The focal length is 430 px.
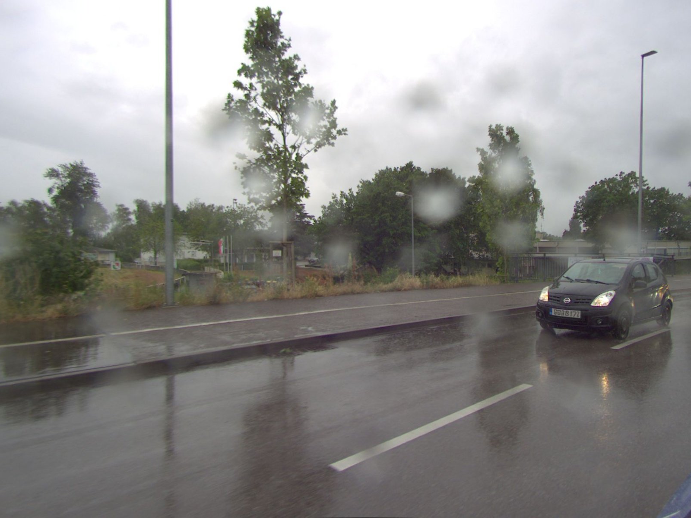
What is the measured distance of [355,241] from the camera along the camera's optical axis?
4510 centimetres

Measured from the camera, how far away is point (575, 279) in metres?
7.87

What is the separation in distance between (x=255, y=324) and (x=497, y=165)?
47.6 ft

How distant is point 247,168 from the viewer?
12657mm

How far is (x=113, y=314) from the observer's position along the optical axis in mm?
9059

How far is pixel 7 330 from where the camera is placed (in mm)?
8480

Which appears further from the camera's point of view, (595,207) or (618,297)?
(595,207)

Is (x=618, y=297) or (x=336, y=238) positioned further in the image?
(x=336, y=238)

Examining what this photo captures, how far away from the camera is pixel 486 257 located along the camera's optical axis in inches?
2195

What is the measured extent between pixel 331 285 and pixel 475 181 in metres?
8.91

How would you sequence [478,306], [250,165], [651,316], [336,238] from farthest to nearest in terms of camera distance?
[336,238] → [250,165] → [478,306] → [651,316]

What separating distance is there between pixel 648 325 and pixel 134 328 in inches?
374

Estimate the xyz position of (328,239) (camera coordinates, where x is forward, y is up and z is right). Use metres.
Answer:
(48.22, 2.06, -1.84)

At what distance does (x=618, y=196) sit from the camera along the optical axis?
204 feet

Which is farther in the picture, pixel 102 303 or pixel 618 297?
pixel 102 303

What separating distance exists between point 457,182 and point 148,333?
154ft

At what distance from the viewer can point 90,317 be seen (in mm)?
8955

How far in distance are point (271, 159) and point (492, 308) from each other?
768cm

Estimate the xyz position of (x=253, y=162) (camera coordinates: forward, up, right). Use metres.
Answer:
(13.75, 2.96, -2.91)

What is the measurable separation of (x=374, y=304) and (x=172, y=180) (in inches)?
221

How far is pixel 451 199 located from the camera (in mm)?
51097

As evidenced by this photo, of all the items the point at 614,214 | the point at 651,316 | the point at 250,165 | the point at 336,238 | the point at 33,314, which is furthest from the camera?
the point at 614,214

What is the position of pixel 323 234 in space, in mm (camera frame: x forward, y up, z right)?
(47724, 2625, -2388)
